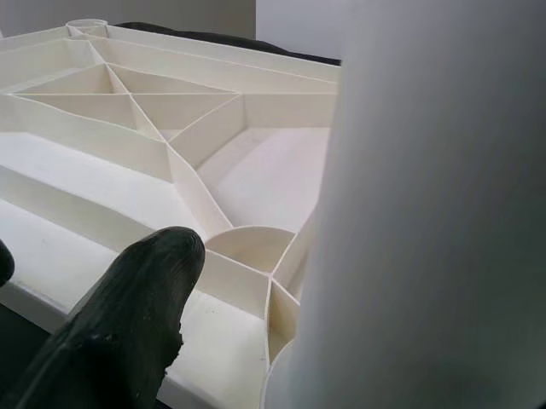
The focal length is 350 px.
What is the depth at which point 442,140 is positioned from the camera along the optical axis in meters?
0.074

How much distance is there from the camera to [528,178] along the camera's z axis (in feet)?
0.216

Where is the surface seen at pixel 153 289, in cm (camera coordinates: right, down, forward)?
(-2.4, 1.8, 6.9)

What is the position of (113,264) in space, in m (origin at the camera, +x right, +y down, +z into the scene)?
(-0.034, 0.014, 0.075)

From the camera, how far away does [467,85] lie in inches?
2.76

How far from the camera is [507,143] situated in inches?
2.62

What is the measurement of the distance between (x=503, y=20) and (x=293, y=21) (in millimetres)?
436

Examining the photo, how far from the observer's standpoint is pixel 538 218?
0.067 meters

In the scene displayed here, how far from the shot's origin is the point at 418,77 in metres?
0.080

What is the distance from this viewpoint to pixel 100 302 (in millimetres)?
62

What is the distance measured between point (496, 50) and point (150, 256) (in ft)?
0.268

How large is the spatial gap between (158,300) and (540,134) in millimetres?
80

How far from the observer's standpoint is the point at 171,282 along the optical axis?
2.98 inches

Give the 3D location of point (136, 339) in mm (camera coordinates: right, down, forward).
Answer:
(-25, 25, 62)

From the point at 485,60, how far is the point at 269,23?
466 millimetres

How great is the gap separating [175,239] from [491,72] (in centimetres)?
7.8

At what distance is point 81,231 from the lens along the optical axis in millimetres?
168

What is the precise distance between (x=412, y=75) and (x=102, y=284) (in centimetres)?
8.2
